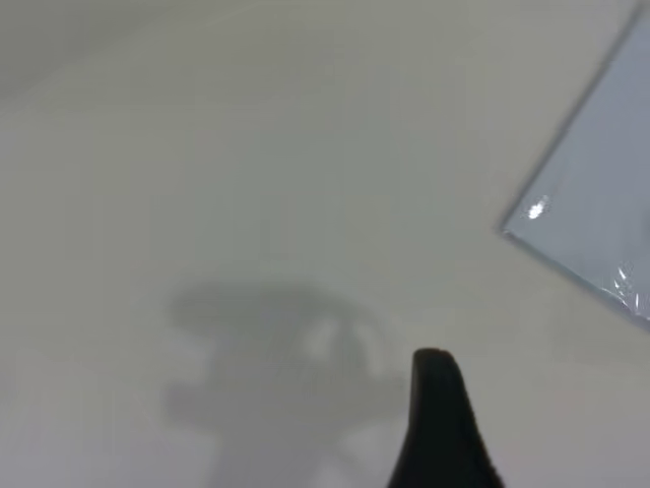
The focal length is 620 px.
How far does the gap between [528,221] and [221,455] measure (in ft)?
0.870

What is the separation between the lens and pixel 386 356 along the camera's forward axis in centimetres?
42.5

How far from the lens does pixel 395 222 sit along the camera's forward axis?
44.0 cm

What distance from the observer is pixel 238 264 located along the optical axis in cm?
42.9

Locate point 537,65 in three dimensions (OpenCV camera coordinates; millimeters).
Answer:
(152, -138, 464)

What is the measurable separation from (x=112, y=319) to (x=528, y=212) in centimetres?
29.7

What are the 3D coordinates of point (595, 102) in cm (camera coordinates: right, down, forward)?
(19.3, -11.0, 46.1)

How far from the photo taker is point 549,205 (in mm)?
447

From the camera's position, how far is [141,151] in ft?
1.435

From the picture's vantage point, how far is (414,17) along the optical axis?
46.6 cm

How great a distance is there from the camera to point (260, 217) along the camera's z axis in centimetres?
43.5

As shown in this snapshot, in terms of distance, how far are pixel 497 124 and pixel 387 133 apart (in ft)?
0.265

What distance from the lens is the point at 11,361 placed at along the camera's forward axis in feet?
1.346

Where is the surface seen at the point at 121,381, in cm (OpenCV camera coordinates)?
(-13.9, 8.6, 41.3)

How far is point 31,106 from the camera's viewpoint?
43.8cm

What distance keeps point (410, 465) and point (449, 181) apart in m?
0.376

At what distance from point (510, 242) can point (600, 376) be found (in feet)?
0.360

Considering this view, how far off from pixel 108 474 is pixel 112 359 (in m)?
0.073
